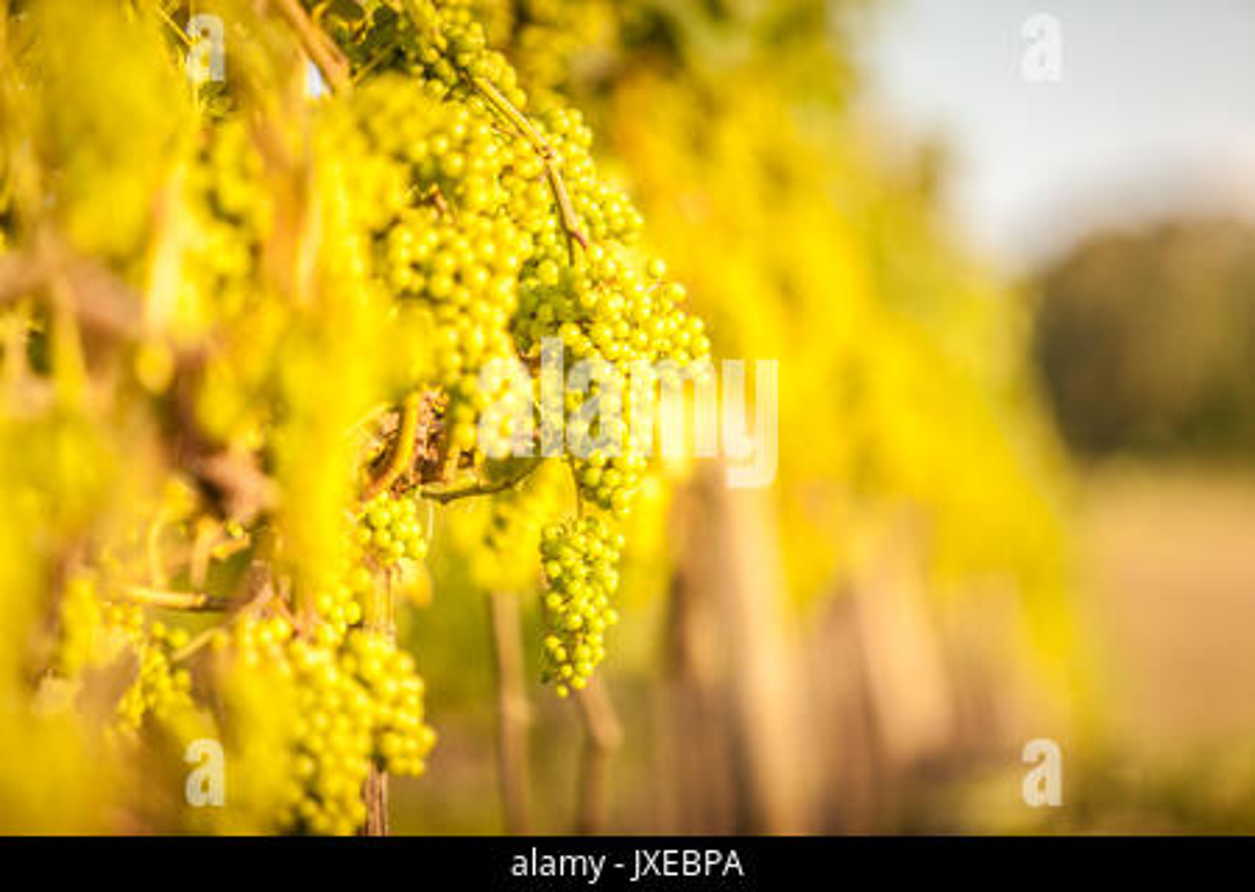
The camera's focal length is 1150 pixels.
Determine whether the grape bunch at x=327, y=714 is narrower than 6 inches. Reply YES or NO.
YES
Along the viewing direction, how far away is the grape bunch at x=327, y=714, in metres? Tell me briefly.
The grape bunch at x=327, y=714 sits 0.614 metres from the camera.
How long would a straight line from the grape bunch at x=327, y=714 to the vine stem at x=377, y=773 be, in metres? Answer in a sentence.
The straight-line distance between the grape bunch at x=327, y=714 and the vine stem at x=377, y=773 is 0.139 metres.
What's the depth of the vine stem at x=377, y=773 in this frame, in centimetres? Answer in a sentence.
Measured from the camera, the vine stem at x=377, y=773 is 73.7 centimetres away.
